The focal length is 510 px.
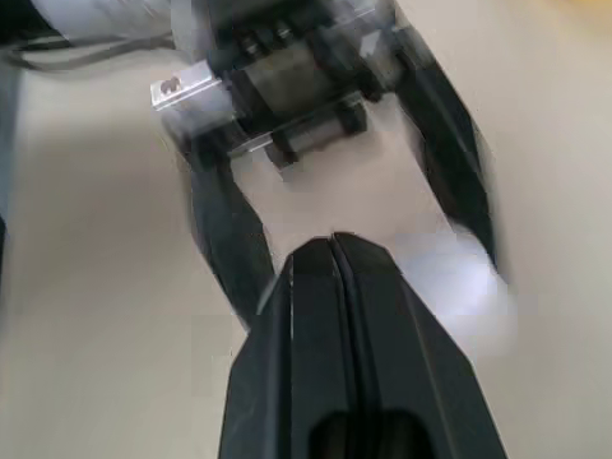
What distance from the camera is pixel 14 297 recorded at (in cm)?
23.2

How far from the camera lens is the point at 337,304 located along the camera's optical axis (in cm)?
7.2

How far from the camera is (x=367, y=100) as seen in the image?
0.161 meters

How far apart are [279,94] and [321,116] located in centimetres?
1.8

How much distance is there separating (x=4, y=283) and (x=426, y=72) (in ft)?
0.705

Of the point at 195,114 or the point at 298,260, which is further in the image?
the point at 195,114

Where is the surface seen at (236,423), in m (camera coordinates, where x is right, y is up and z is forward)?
(-0.008, -0.023, 0.061)

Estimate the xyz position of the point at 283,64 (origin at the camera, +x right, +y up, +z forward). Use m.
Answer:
(-0.006, 0.046, 0.138)

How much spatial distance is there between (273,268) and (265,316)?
0.202 ft

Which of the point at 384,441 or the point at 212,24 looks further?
the point at 212,24

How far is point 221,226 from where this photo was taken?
5.21 inches

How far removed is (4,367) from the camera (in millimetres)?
215

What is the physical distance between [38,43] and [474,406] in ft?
0.875

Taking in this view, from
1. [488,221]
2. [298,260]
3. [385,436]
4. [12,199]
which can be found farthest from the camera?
[12,199]

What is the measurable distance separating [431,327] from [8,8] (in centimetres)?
24.8

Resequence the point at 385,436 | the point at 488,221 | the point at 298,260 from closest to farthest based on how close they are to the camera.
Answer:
the point at 385,436, the point at 298,260, the point at 488,221

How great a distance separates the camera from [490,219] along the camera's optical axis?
12.6cm

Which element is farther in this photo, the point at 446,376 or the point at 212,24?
the point at 212,24

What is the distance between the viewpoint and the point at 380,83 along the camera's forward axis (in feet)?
0.493

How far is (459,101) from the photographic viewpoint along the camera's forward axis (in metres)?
0.137

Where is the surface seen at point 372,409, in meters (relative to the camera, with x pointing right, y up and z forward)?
(0.008, -0.021, 0.060)

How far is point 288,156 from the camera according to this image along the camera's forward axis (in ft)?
0.552

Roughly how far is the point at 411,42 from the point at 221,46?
0.054m
